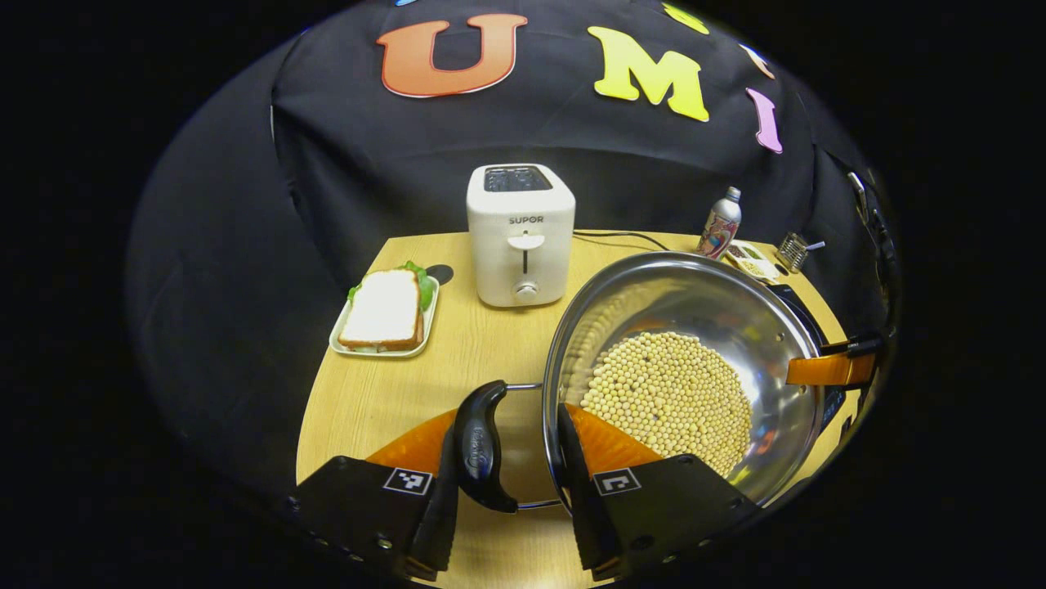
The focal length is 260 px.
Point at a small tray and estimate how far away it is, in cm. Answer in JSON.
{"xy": [339, 348], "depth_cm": 25.4}
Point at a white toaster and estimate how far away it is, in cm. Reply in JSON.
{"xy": [520, 199], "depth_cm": 24.4}
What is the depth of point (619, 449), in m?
0.084
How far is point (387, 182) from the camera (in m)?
0.436
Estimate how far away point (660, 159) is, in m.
0.475
